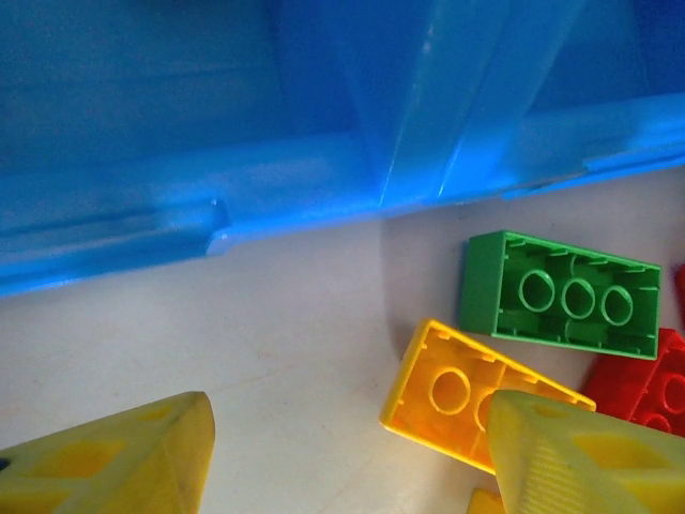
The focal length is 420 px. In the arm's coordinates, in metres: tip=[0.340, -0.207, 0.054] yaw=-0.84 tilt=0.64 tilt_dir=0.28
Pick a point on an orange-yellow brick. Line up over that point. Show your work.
Orange-yellow brick: pixel (450, 391)
Spot straight below the gripper: (313, 385)
Error right in the picture ~ 0.035 m
Error up in the picture ~ 0.000 m
Picture right, in the arm's axes = (cos(yaw), sin(yaw)) = (cos(-0.84), sin(-0.84)) = (0.667, -0.745)
Picture up, in the arm's axes = (-sin(yaw), cos(yaw)) = (0.745, 0.667)
Move = error right * picture right + error up * picture up = 0.035 * (0.667, -0.745) + 0.000 * (0.745, 0.667) = (0.023, -0.026) m
Goal = tip + move = (0.340, -0.207) + (0.023, -0.026) = (0.363, -0.233) m
Length of the move = sqrt(0.023**2 + (-0.026)**2) = 0.035 m
Lined up before the move (within 0.02 m)? 0.035 >= 0.02, so no
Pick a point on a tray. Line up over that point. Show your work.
Tray: pixel (268, 182)
Spot straight below the gripper: (313, 385)
Error right in the picture ~ -0.022 m
Error up in the picture ~ 0.045 m
Picture right, in the arm's axes = (cos(yaw), sin(yaw)) = (cos(-0.84), sin(-0.84)) = (0.667, -0.745)
Picture up, in the arm's axes = (-sin(yaw), cos(yaw)) = (0.745, 0.667)
Move = error right * picture right + error up * picture up = -0.022 * (0.667, -0.745) + 0.045 * (0.745, 0.667) = (0.019, 0.046) m
Goal = tip + move = (0.340, -0.207) + (0.019, 0.046) = (0.359, -0.161) m
Length of the move = sqrt(0.019**2 + 0.046**2) = 0.050 m
Lined up before the move (within 0.02 m)? 0.050 >= 0.02, so no
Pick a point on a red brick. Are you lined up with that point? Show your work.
Red brick: pixel (642, 386)
Spot straight below the gripper: (313, 385)
Error right in the picture ~ 0.103 m
Error up in the picture ~ -0.004 m
Picture right, in the arm's axes = (cos(yaw), sin(yaw)) = (cos(-0.84), sin(-0.84)) = (0.667, -0.745)
Picture up, in the arm's axes = (-sin(yaw), cos(yaw)) = (0.745, 0.667)
Move = error right * picture right + error up * picture up = 0.103 * (0.667, -0.745) + (-0.004) * (0.745, 0.667) = (0.066, -0.079) m
Goal = tip + move = (0.340, -0.207) + (0.066, -0.079) = (0.406, -0.286) m
Length of the move = sqrt(0.066**2 + (-0.079)**2) = 0.103 m
Lined up (within 0.02 m)? 0.103 >= 0.02, so no
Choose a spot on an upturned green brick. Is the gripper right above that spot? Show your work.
Upturned green brick: pixel (562, 295)
Spot straight below the gripper: (313, 385)
Error right in the picture ~ 0.073 m
Error up in the picture ~ 0.026 m
Picture right, in the arm's axes = (cos(yaw), sin(yaw)) = (cos(-0.84), sin(-0.84)) = (0.667, -0.745)
Picture up, in the arm's axes = (-sin(yaw), cos(yaw)) = (0.745, 0.667)
Move = error right * picture right + error up * picture up = 0.073 * (0.667, -0.745) + 0.026 * (0.745, 0.667) = (0.068, -0.037) m
Goal = tip + move = (0.340, -0.207) + (0.068, -0.037) = (0.408, -0.244) m
Length of the move = sqrt(0.068**2 + (-0.037)**2) = 0.077 m
Lined up (within 0.02 m)? 0.077 >= 0.02, so no
